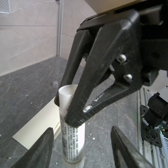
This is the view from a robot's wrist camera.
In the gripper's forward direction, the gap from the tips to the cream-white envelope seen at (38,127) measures 16.3 cm.
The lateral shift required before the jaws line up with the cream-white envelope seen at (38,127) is 15.2 cm left.
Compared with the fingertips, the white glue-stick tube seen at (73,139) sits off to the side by 0.8 cm left.
